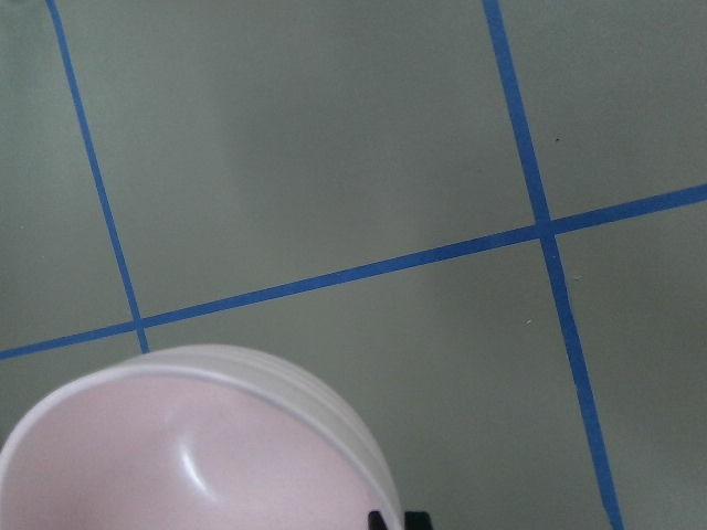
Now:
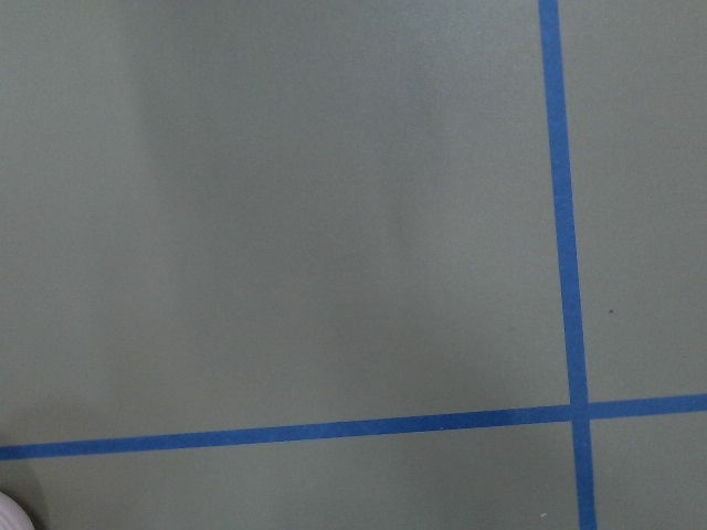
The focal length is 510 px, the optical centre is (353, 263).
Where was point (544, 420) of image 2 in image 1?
[516, 241]
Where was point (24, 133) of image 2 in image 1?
[143, 101]
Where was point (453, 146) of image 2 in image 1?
[414, 38]
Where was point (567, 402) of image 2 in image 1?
[533, 223]
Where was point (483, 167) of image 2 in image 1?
[438, 48]
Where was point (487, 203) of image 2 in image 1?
[445, 75]
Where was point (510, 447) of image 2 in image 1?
[493, 268]
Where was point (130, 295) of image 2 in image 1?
[216, 198]
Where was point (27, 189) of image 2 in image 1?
[148, 138]
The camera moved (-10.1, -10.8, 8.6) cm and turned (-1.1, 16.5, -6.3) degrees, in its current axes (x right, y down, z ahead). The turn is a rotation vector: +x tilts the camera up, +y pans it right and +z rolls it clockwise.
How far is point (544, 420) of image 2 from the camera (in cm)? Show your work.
Same point in image 1: (516, 241)
Lens distortion: small
Corrected for the turn = (516, 241) rotated by (1.1, -16.5, 6.3) degrees = (366, 242)
Disparity in x = 366 - 544 = -178 px
Pixels from centre = 366 - 353 = 13 px
Depth = (focal length · move right - pixels from centre · move ahead) / disparity = (510 · (-10.1) - 13 · 8.6) / (-178) = (-5151 - 111.8) / (-178) = -5262.8 / (-178) = 29.6 cm
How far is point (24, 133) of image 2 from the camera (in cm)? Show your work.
Same point in image 1: (143, 101)
Lens distortion: small
Corrected for the turn = (143, 101) rotated by (1.1, -16.5, 6.3) degrees = (-35, 24)
Disparity in y = 24 - 133 = -109 px
Pixels from centre = 24 - 263 = -239 px
Depth = (focal length · move down - pixels from centre · move ahead) / disparity = (510 · (-10.8) - (-239) · 8.6) / (-109) = (-5508 - (-2055.4)) / (-109) = -3452.6 / (-109) = 31.7 cm
